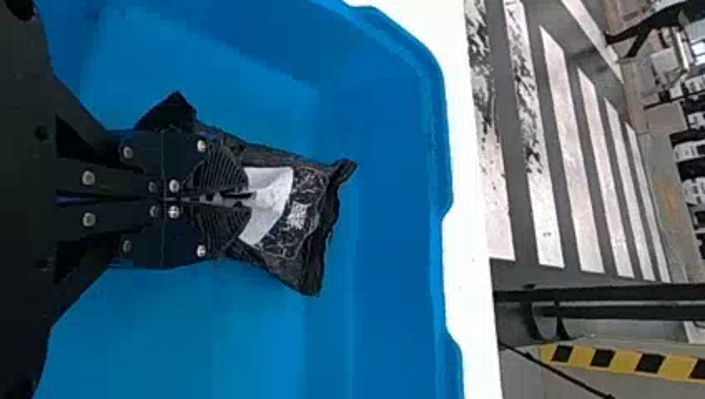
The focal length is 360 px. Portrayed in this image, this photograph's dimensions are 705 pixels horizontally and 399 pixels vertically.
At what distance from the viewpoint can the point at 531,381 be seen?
5.827ft

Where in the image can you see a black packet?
(313, 206)

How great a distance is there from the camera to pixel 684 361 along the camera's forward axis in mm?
1578
